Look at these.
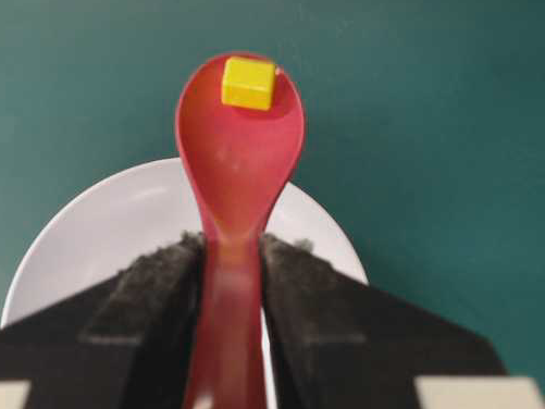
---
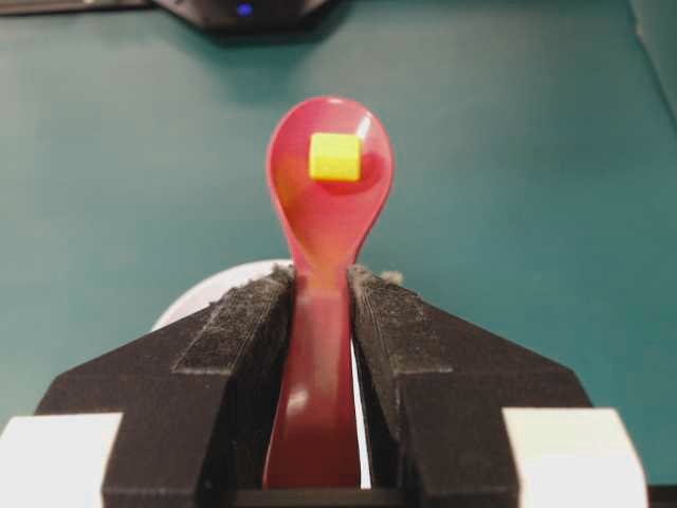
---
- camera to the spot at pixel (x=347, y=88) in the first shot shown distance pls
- Around 40.7 cm.
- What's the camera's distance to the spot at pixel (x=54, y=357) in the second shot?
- Around 44.9 cm.
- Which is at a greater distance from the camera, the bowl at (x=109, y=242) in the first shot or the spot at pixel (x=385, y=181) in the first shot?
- The spot at pixel (x=385, y=181) in the first shot.
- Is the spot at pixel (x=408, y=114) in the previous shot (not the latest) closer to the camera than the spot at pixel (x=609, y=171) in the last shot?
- Yes.
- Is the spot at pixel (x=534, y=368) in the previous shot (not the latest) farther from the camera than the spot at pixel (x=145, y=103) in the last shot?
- No.
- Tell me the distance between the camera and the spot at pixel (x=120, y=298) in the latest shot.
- Around 47.5 cm.
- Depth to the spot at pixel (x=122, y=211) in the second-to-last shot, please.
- Around 32.2 cm.
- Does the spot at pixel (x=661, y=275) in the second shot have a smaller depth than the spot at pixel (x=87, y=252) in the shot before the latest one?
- No.
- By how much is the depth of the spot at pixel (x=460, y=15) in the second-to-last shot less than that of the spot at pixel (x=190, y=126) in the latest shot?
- 14.3 cm.
